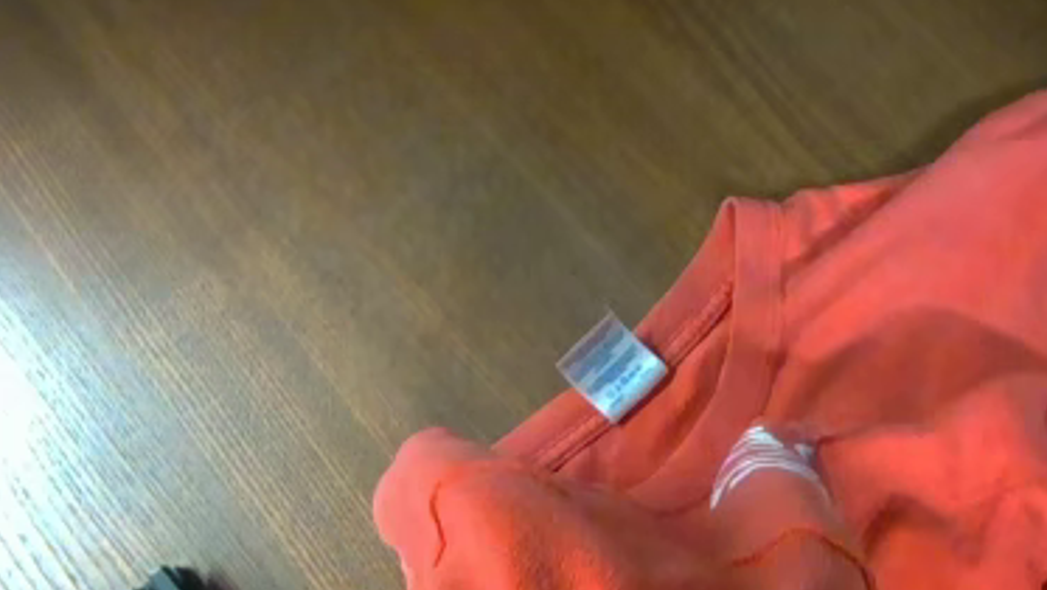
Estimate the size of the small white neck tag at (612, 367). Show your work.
Real size ~ 3.2 cm
Endpoints: (584, 396), (638, 343)
Size in pixels = sqrt((638 - 584)**2 + (396 - 343)**2) = 76 px
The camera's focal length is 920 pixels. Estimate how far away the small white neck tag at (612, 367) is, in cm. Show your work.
Distance from the camera = focal length * real size / size in pixels = 920 * 3.2 / 76 = 38.7 cm
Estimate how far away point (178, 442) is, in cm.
38.5
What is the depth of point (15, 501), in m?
0.38
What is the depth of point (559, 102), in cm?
42.8
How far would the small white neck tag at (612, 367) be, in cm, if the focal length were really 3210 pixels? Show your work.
Distance from the camera = focal length * real size / size in pixels = 3210 * 3.2 / 76 = 135.2 cm
